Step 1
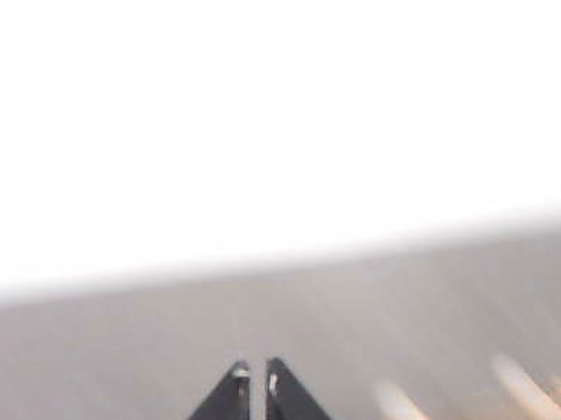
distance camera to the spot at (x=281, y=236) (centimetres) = 81.2
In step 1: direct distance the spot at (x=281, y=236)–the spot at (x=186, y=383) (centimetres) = 25.6
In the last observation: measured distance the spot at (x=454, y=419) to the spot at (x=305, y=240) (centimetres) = 30.7
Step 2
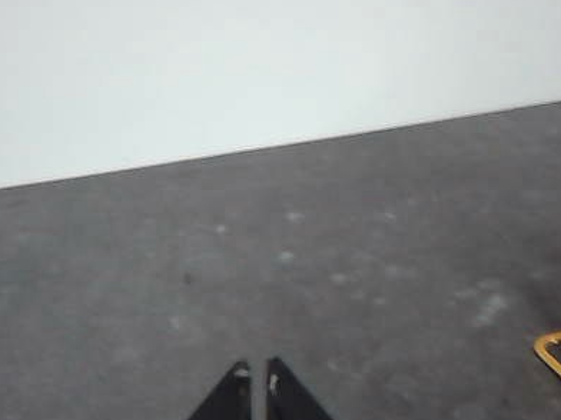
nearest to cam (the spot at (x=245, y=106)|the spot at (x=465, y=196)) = spot at (x=465, y=196)
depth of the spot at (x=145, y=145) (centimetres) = 71.1
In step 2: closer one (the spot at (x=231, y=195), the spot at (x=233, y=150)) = spot at (x=231, y=195)
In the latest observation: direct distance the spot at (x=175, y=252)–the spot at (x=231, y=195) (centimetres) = 11.7
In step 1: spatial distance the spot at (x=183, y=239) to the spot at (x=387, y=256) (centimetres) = 25.1
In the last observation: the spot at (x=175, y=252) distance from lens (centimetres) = 52.8
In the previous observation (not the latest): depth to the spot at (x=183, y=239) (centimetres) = 77.8
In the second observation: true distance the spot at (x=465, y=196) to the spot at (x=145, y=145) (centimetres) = 34.6
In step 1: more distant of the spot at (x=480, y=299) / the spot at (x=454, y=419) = spot at (x=480, y=299)
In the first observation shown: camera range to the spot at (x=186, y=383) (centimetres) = 61.3
